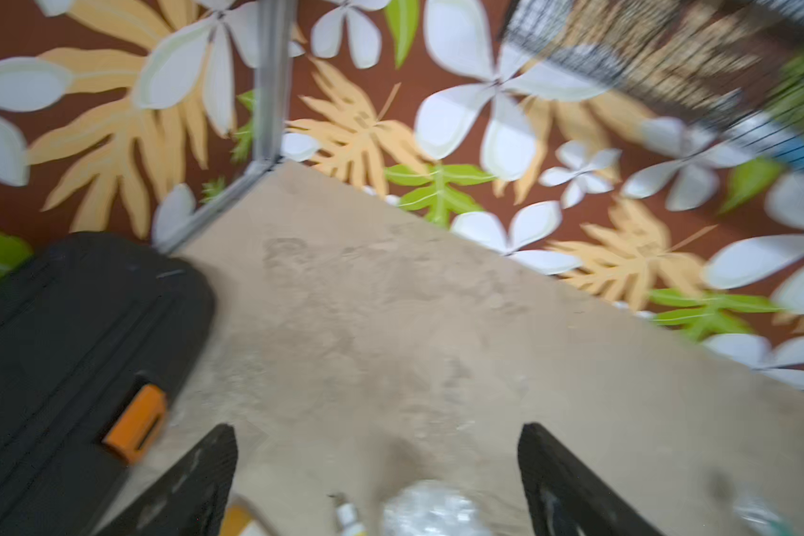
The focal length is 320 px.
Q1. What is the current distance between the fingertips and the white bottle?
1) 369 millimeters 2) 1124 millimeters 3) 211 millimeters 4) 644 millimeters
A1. 3

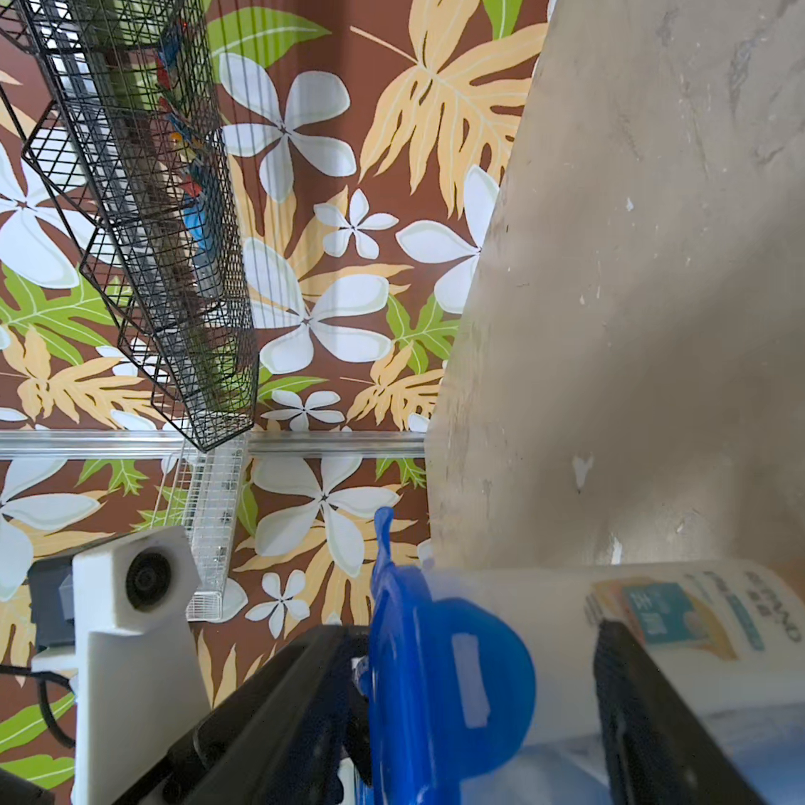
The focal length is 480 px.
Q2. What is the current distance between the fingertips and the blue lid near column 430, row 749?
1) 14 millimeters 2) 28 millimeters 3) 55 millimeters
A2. 2

